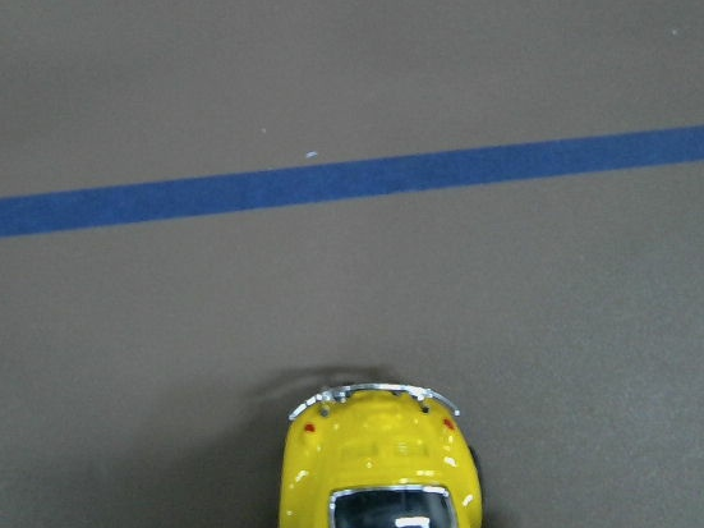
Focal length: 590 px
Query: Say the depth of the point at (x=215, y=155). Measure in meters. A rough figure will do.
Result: Somewhere near 0.17 m.
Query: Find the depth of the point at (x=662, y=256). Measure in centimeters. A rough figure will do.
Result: I'd estimate 17 cm.
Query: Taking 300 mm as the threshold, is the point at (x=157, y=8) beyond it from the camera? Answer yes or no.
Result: No.
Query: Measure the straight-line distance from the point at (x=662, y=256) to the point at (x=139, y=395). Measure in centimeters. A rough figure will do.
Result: Estimated: 15 cm.
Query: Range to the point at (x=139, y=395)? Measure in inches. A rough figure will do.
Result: The point at (x=139, y=395) sits about 6 in away.
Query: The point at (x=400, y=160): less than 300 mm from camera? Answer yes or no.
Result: Yes.
